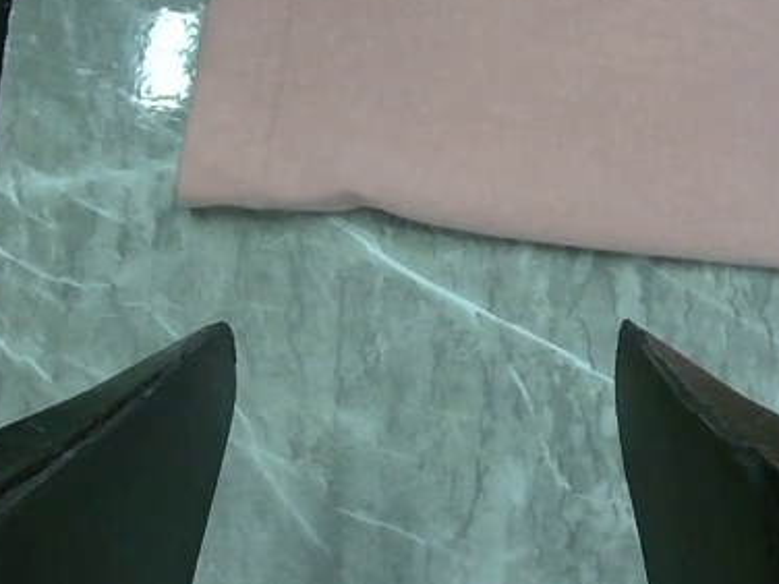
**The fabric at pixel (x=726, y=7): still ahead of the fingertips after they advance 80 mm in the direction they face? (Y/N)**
Y

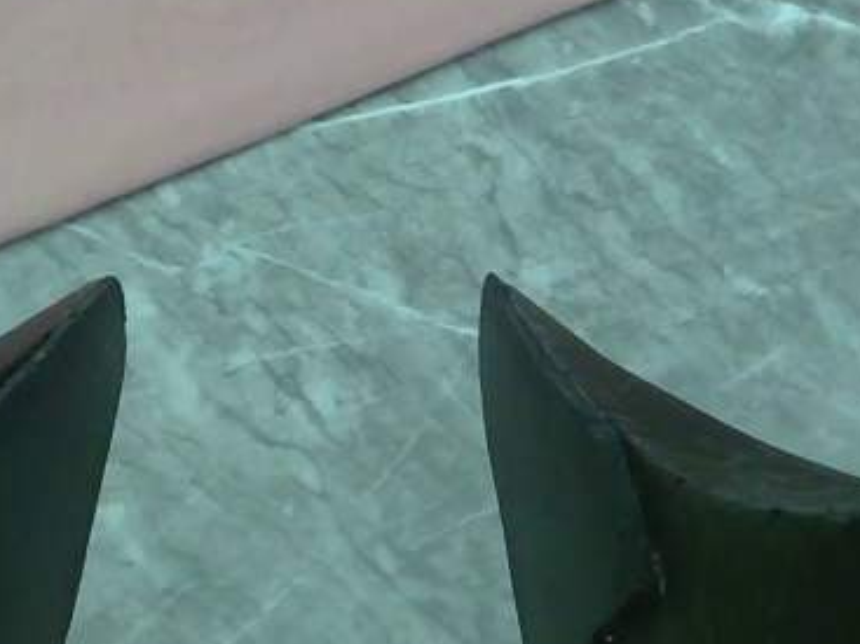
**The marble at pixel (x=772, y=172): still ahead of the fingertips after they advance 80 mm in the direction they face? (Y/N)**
Y

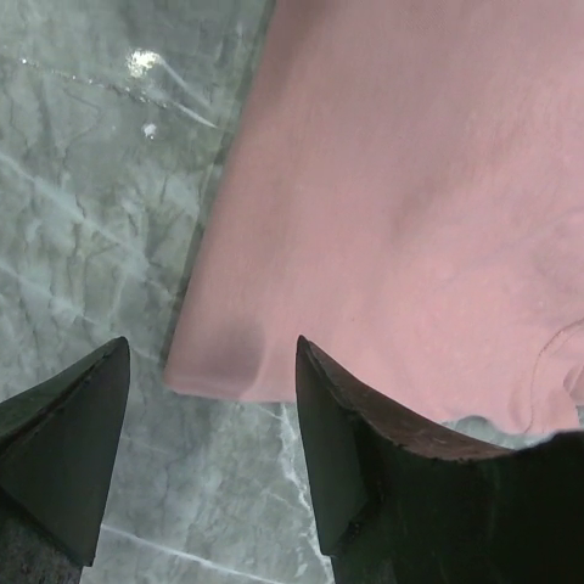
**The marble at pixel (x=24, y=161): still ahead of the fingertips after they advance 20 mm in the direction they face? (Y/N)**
Y

